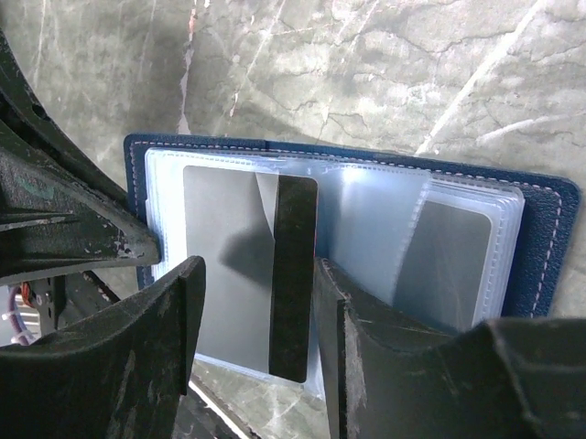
### Which is closer to the camera if you compare the surface at (181, 381) and the surface at (171, 80)?
the surface at (181, 381)

### Is the surface at (549, 214) nearer to the camera than the surface at (326, 236), or the other way round?
the surface at (549, 214)

### closer to camera: the surface at (219, 69) or the surface at (425, 337)?
the surface at (425, 337)

### Give me the range from the camera to the surface at (31, 323).
approximately 16.2 inches

### Straight-line distance, the surface at (181, 381) to the surface at (326, 236)?
approximately 2.6 inches

### How far apart are the surface at (171, 80) and the surface at (425, 337) in real space, point to point?
approximately 7.0 inches

